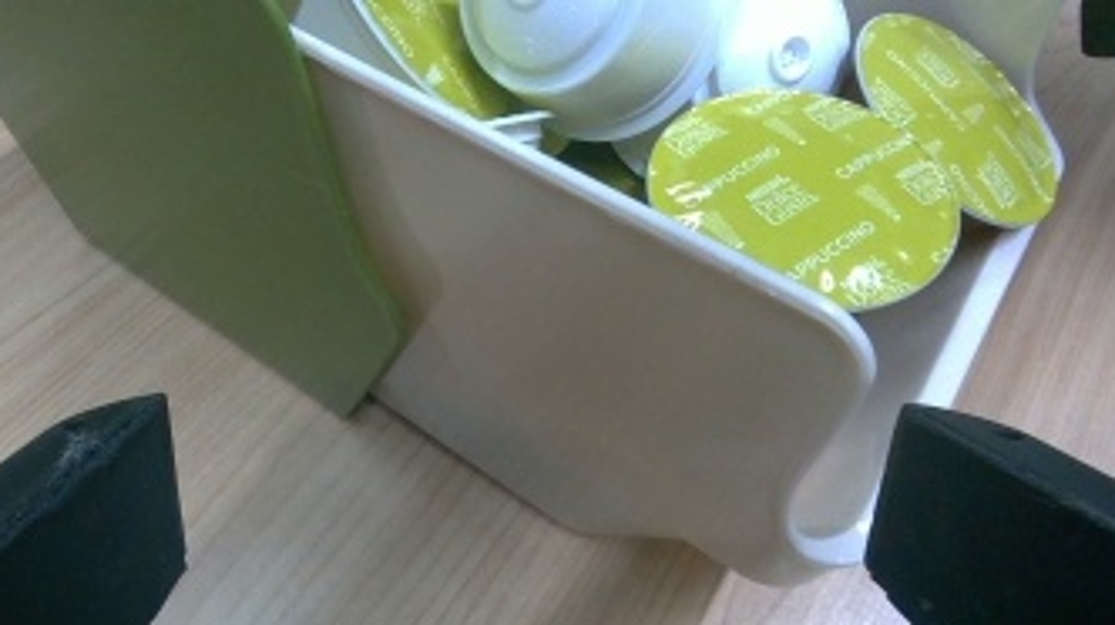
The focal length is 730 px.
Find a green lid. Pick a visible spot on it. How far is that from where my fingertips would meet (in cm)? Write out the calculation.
Where the fingertips would meet: at (519, 452), depth ≈ 11.4 cm
Green lid: at (790, 176), depth ≈ 12.8 cm
Ahead = object depth - fingertip depth = 12.8 - 11.4 = 1.4 cm
Right of the fingertips ≈ 4.9 cm
Down from the fingertips ≈ -4.8 cm
Straight-line distance = √(ahead² + right² + down²) = √(1.4² + 4.9² + (-4.8)²) = 7.0 cm
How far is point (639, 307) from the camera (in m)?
0.10
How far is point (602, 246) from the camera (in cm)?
9.1
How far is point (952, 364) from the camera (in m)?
0.14
